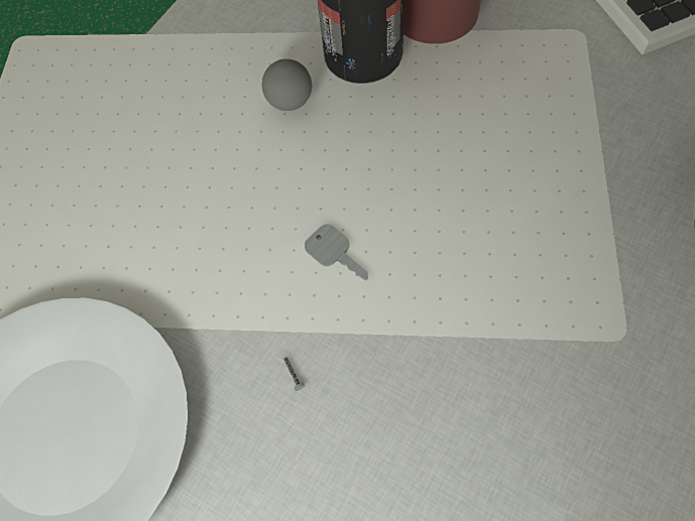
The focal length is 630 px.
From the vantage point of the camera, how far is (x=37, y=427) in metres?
0.41

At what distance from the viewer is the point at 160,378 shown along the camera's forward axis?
1.338 ft

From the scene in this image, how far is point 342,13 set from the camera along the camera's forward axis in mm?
454

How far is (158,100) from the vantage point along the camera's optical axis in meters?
0.53

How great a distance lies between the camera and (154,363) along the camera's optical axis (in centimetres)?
41.2

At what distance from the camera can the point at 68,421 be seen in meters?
0.41

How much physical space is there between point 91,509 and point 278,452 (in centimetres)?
12.0

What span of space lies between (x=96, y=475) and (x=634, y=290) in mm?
377

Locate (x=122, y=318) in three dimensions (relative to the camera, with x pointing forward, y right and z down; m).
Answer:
(0.422, -0.152, 0.040)

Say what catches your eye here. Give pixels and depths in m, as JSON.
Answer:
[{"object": "key", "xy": [332, 249], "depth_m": 0.455}, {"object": "ball", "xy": [286, 85], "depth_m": 0.482}, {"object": "plate", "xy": [52, 438], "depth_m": 0.407}]

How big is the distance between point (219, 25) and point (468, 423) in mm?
399

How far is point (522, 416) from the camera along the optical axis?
402mm

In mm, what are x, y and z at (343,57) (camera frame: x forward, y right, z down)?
(495, -3, -159)

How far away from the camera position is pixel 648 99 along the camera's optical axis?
0.50 metres
